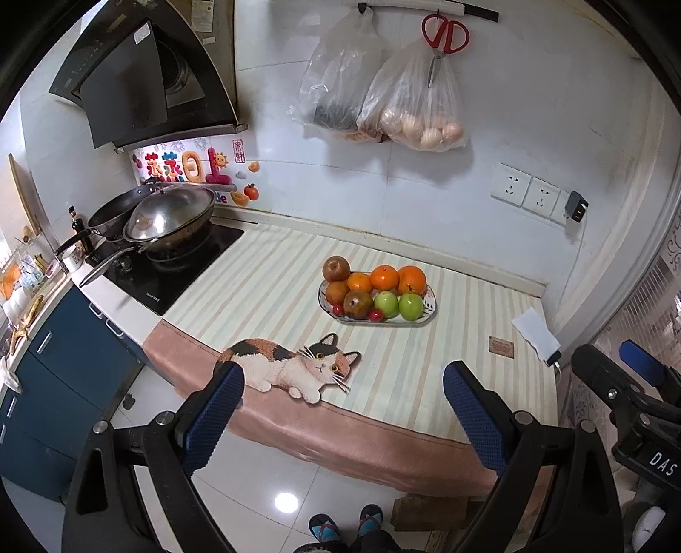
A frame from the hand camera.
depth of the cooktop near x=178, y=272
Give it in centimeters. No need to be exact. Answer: 67 centimeters
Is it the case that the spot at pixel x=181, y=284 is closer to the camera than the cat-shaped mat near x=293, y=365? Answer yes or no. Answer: no
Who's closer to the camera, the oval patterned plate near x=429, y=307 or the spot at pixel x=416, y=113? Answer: the spot at pixel x=416, y=113
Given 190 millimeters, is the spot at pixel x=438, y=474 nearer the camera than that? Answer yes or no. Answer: no
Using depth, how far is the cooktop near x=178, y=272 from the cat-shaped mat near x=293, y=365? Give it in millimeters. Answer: 476 millimeters
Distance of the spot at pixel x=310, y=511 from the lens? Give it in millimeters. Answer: 814 millimeters
